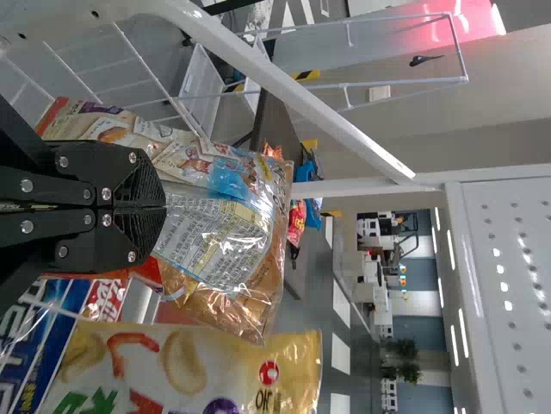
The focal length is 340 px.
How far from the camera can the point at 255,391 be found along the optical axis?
0.252 meters

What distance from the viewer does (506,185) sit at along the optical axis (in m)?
0.333

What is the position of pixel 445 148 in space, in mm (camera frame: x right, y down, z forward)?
(877, -297, 1783)

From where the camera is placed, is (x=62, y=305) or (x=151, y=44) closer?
(x=62, y=305)

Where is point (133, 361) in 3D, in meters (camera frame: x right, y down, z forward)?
(-0.118, 0.127, 0.272)

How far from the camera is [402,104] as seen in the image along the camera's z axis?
185.5cm

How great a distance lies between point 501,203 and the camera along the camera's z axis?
32.4 centimetres

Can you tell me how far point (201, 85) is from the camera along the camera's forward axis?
2.196 m

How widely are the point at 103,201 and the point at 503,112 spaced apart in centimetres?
194.4

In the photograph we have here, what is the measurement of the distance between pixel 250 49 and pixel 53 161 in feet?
0.648

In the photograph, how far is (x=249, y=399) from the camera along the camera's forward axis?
9.75 inches

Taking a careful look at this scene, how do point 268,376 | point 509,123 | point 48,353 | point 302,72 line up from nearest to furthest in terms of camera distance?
point 268,376, point 48,353, point 509,123, point 302,72

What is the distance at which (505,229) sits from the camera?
12.19 inches

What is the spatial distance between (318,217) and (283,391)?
1646 mm

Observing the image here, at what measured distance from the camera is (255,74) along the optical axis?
0.270 meters

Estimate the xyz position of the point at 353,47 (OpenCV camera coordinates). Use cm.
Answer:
(45.8, -97.3, 208.9)

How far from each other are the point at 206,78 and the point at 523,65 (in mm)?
1819

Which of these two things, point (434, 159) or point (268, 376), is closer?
point (268, 376)

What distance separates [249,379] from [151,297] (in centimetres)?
20.1

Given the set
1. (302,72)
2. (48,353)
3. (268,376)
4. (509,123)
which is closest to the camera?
(268,376)

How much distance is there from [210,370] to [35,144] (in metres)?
0.216

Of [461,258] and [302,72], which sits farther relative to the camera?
[302,72]

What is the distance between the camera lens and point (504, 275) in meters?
0.290
